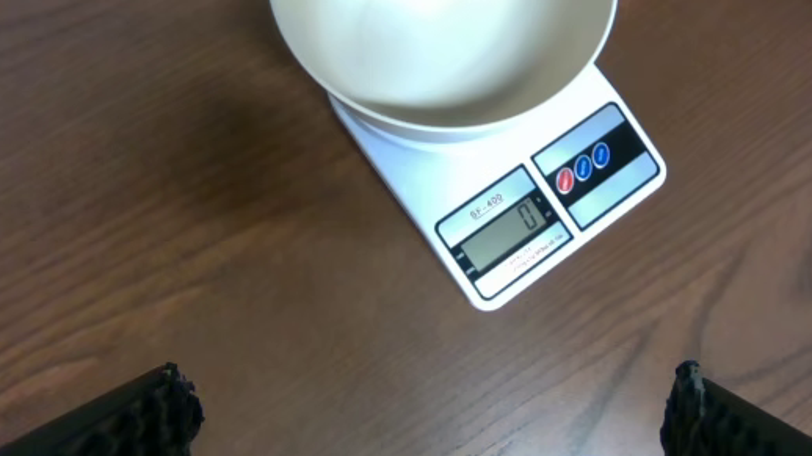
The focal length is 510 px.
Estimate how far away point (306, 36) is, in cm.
25.4
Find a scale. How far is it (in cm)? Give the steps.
Pixel: (510, 196)
Edge pixels: (406, 209), (598, 71)
Size in pixels = sqrt((598 - 406)^2 + (209 - 71)^2) = 236 px
True size ≈ 15.0 cm
Depth = focal length * true size / size in pixels = 510 * 15.0 / 236 = 32.4 cm
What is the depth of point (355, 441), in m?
0.293
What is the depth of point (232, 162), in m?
0.320
